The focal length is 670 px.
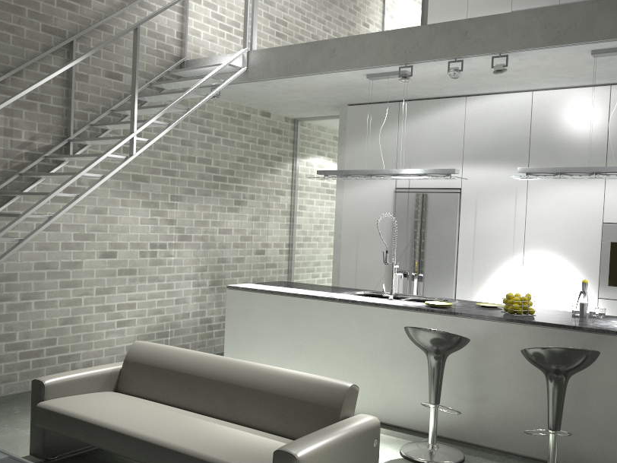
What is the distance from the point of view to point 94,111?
250 inches

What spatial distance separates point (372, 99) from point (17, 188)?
12.6 ft

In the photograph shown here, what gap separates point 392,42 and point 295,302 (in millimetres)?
2406

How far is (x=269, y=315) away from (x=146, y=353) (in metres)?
1.68

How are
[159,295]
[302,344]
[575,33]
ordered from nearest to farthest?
[575,33]
[302,344]
[159,295]

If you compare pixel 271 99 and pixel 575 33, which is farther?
pixel 271 99

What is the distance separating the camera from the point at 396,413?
537 centimetres

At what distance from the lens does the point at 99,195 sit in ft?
21.1

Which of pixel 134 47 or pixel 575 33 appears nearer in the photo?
pixel 575 33

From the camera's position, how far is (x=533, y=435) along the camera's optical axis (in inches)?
188

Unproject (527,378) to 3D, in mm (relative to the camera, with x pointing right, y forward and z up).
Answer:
(1550, 4811, -1039)

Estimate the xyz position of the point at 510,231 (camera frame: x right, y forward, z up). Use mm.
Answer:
(2010, 6812, -2)

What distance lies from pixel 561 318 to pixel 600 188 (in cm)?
191

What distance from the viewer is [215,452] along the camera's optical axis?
133 inches

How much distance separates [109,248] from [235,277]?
1984 mm

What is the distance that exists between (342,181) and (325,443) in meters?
4.90

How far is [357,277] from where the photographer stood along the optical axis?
25.5ft

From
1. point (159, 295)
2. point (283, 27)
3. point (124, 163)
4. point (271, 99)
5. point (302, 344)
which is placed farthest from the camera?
point (283, 27)

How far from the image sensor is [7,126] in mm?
5627

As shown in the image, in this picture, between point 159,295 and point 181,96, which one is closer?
point 181,96

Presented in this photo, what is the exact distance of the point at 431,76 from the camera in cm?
630

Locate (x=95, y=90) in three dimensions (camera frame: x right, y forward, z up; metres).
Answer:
(-2.03, 6.36, 1.34)

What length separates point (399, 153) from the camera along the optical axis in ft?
24.6
